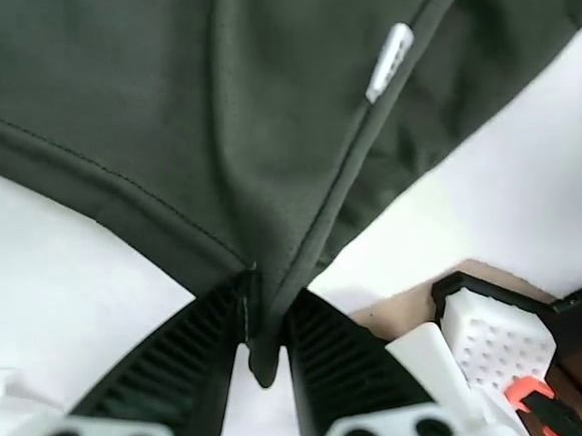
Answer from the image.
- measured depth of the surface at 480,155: 178 millimetres
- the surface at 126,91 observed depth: 146 millimetres
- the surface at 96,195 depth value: 159 millimetres
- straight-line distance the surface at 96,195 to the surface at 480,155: 145 millimetres
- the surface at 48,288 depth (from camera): 187 millimetres
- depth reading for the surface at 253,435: 251 millimetres
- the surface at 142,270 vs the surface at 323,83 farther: The surface at 142,270
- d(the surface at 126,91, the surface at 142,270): 75 millimetres
